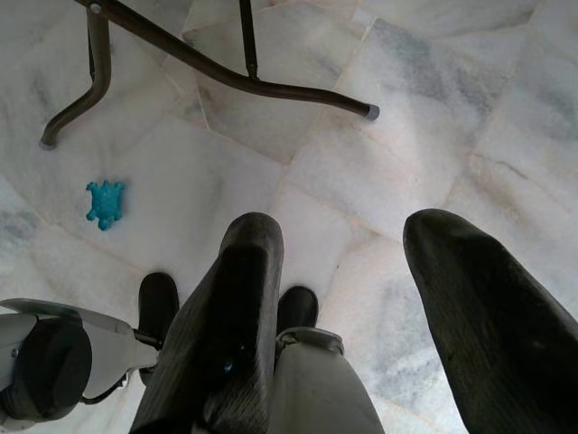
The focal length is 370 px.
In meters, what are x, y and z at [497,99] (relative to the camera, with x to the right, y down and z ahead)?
(0.373, -0.207, 0.658)

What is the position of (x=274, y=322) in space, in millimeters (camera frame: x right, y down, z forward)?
(-3, 22, 73)

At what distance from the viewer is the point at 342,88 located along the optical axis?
67.4 cm

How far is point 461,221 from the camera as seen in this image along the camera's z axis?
0.09 meters

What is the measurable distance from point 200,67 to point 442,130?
0.43 meters

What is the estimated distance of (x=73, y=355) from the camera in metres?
0.31

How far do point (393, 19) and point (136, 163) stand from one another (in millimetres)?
550

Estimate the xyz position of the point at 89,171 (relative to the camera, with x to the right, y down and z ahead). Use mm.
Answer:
(-375, -79, 678)

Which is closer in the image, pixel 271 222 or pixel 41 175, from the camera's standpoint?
pixel 271 222

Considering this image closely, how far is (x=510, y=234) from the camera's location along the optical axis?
0.63 metres

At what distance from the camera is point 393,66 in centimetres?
67.4

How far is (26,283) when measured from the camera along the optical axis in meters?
0.66

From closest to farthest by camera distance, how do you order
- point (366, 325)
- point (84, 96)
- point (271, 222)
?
point (271, 222)
point (84, 96)
point (366, 325)

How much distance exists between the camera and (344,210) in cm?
64.6

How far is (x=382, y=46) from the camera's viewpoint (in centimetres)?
67.9

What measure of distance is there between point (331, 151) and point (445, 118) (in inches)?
8.40

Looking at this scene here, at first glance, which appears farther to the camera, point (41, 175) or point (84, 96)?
point (41, 175)

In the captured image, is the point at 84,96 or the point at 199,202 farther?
the point at 199,202

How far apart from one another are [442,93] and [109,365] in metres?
0.66

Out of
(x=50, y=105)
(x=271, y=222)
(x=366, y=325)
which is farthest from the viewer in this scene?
(x=50, y=105)

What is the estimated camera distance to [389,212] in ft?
2.11

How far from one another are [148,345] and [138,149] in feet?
1.22

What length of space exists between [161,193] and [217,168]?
111 millimetres
